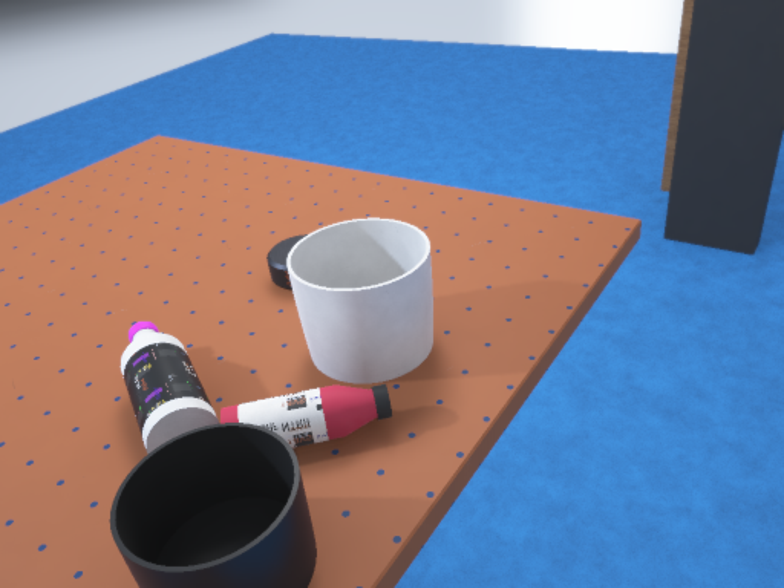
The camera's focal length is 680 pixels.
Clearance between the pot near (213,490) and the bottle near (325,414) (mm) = 32
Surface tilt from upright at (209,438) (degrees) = 1
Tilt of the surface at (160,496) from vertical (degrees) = 1
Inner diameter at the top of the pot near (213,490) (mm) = 120
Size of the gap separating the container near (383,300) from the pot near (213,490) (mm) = 144
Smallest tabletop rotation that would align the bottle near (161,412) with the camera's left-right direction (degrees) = 62
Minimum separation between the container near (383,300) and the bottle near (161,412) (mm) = 109
